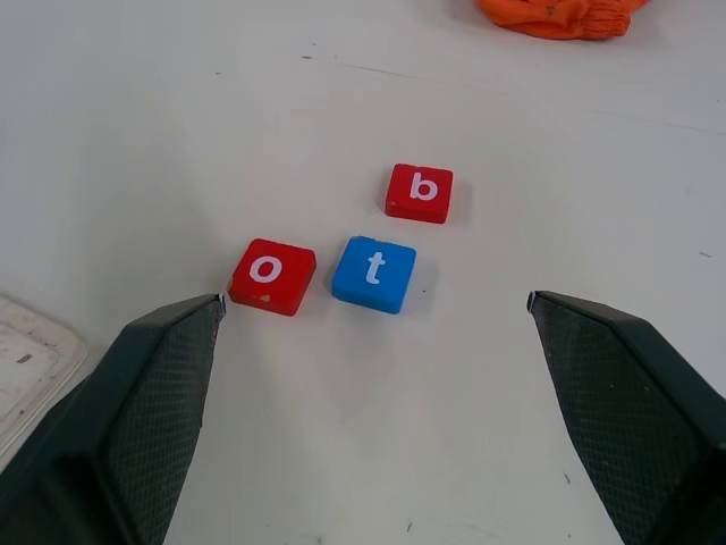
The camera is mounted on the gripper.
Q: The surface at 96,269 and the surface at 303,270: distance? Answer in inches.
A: ~4.2 inches
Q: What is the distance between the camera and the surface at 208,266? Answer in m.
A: ~0.219 metres
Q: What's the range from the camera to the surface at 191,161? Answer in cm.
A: ~26.8 centimetres
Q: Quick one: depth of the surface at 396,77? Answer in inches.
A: ~12.0 inches
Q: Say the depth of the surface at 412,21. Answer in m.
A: ~0.351 metres
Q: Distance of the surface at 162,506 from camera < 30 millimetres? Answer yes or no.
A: No
